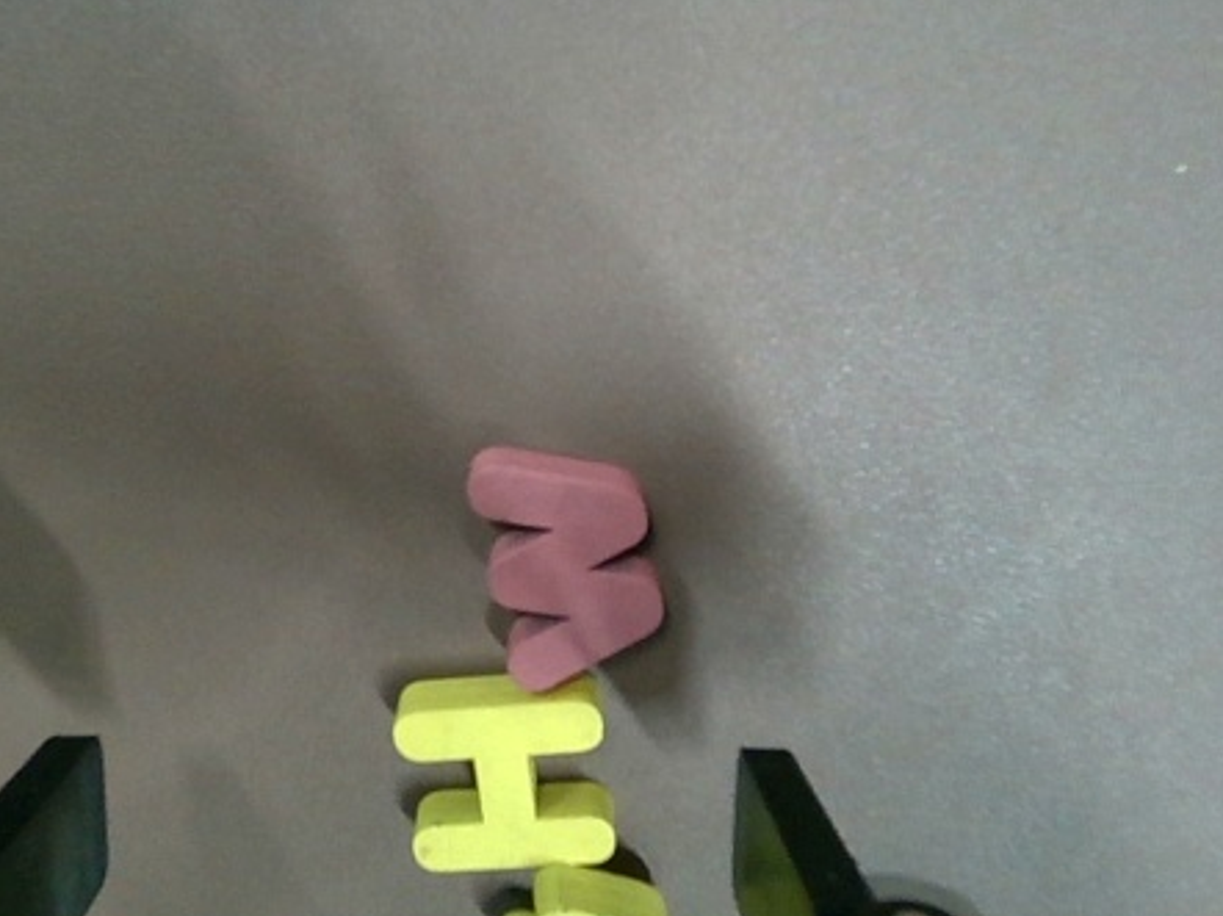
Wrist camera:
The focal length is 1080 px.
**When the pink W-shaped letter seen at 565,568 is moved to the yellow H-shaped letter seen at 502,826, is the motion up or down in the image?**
down

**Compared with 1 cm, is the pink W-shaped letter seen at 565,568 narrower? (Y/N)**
N

